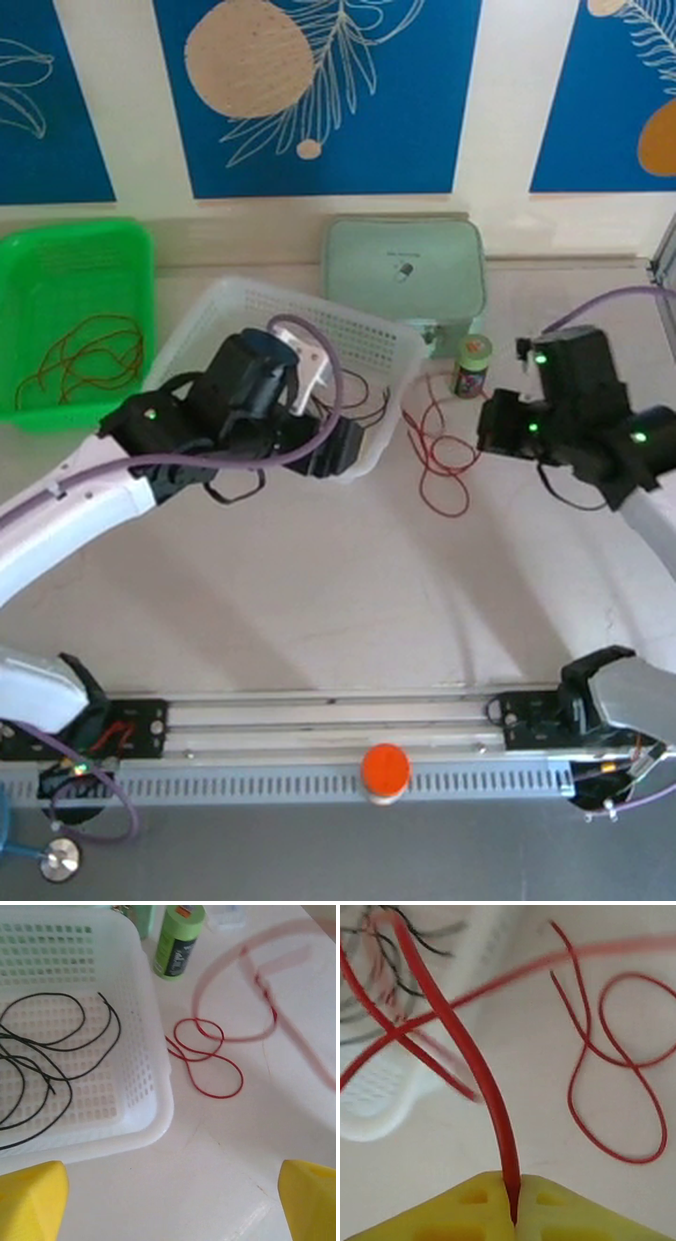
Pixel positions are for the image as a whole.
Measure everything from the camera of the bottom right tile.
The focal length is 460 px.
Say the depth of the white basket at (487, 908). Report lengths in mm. 256 mm
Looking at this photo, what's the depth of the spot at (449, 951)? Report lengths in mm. 379 mm
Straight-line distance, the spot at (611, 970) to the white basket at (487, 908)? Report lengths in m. 0.116 m
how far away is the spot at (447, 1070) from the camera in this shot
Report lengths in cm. 36.7 cm
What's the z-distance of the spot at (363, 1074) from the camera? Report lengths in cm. 35.9 cm
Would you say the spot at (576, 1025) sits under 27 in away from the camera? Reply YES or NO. YES
